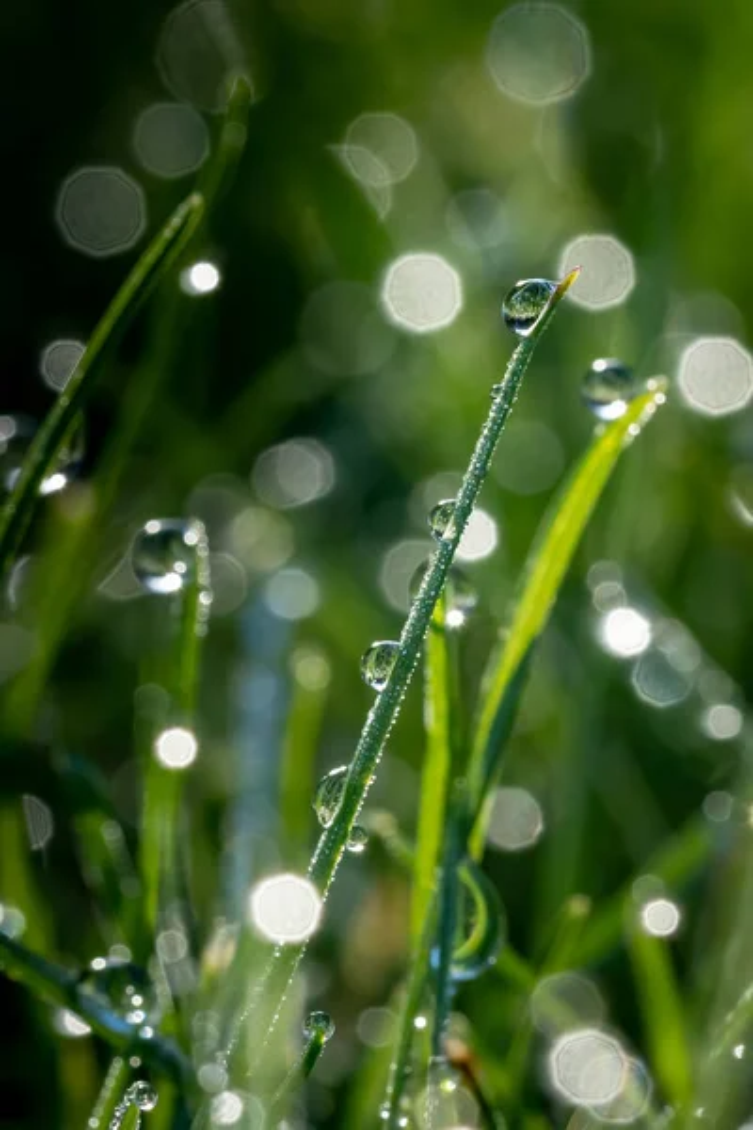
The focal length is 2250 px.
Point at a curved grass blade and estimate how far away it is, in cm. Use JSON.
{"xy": [544, 592], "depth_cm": 7.9}
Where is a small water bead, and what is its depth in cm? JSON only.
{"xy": [166, 552], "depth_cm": 8.7}
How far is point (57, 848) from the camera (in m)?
0.106
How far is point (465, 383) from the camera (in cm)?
11.9
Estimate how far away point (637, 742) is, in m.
0.108
